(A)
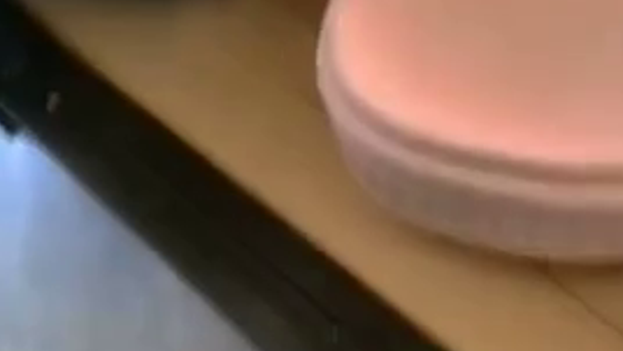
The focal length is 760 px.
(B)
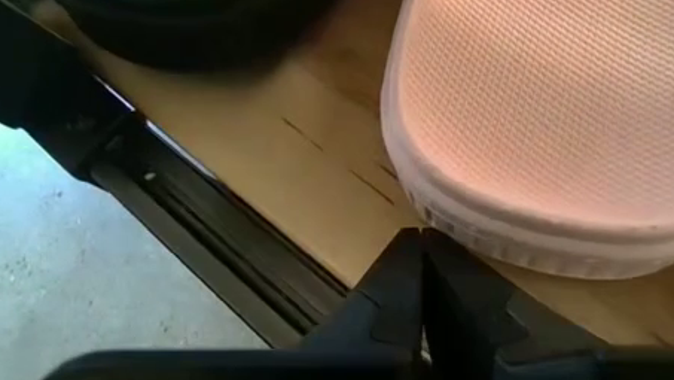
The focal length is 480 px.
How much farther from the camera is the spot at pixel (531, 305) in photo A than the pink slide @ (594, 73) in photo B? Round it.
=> 4 centimeters.
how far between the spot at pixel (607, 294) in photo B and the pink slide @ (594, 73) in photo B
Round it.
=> 5 centimeters.
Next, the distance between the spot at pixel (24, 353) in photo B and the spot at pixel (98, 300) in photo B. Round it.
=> 19 centimeters.
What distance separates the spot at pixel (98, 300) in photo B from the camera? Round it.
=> 112 centimeters.
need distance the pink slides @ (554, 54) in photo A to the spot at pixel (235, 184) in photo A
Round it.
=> 7 centimeters.
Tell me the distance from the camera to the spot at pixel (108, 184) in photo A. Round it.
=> 17 centimeters.
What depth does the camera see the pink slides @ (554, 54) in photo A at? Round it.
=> 13 centimeters.
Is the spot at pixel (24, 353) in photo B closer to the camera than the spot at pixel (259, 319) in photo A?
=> No.
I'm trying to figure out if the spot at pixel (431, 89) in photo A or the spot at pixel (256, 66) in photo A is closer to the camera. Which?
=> The spot at pixel (431, 89) in photo A.
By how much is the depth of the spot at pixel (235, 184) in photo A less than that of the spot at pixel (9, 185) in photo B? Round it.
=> 112 centimeters.
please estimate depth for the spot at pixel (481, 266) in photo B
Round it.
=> 8 centimeters.
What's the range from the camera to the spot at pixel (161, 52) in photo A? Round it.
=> 18 centimeters.
